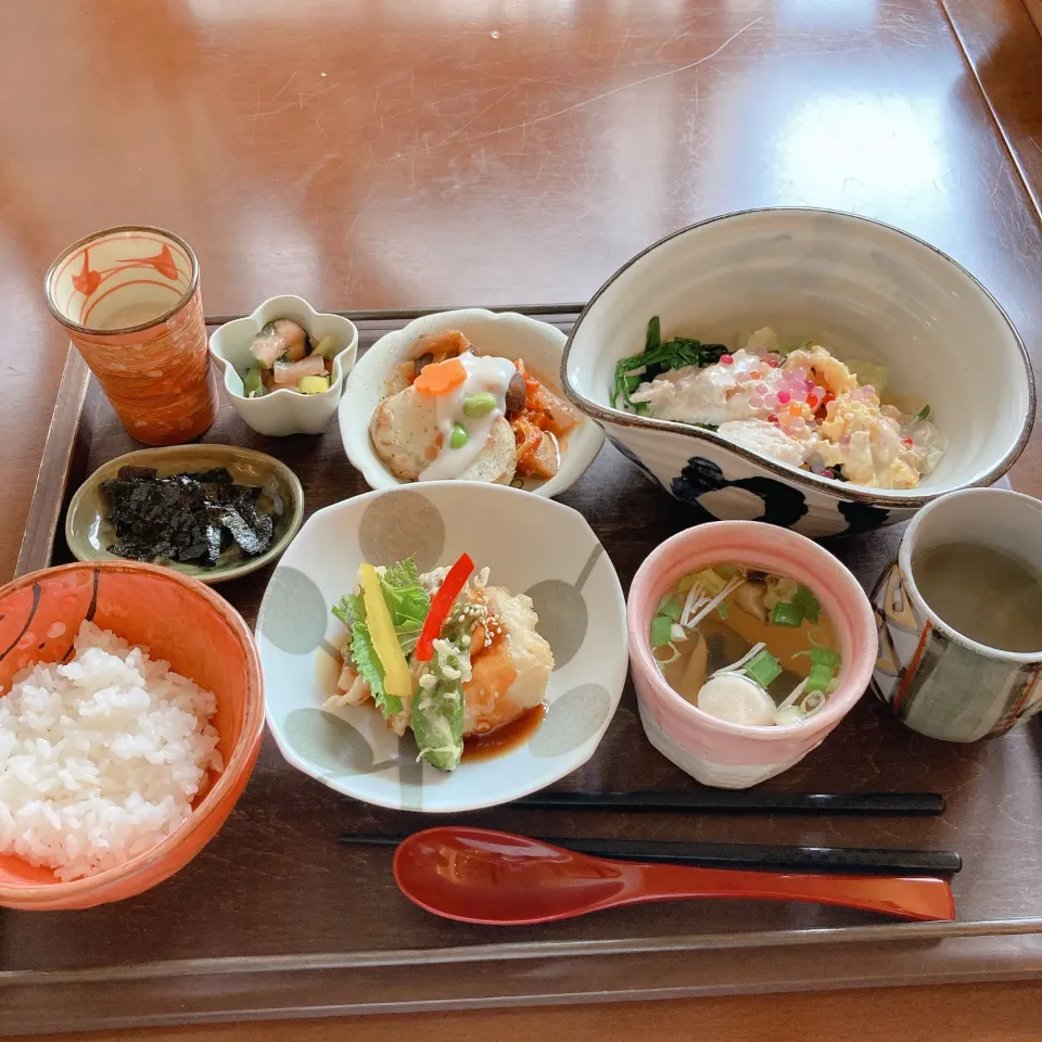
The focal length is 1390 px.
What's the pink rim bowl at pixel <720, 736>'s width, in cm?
10 cm
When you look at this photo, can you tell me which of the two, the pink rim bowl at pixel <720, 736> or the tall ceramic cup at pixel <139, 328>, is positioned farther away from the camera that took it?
The tall ceramic cup
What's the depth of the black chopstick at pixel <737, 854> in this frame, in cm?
50 cm
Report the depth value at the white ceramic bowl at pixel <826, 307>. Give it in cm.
62 cm
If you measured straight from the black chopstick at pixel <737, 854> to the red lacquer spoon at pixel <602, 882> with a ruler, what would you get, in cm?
5 cm
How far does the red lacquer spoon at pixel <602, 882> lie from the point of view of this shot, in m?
0.49 m
